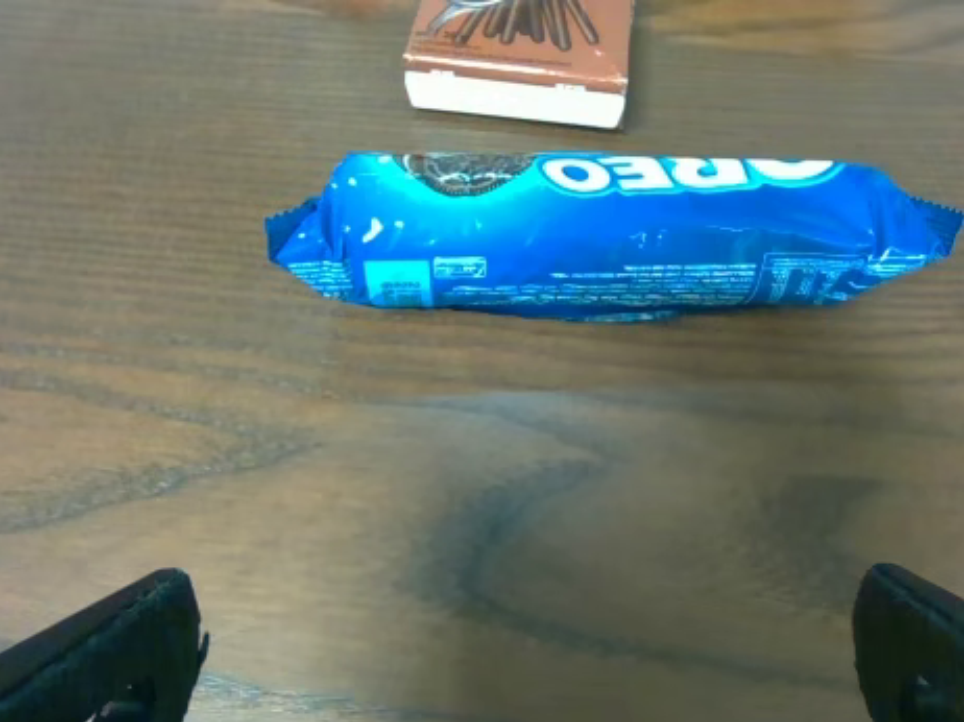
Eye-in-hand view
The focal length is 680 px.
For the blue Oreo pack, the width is 5 centimeters.
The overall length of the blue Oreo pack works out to 17 centimeters.
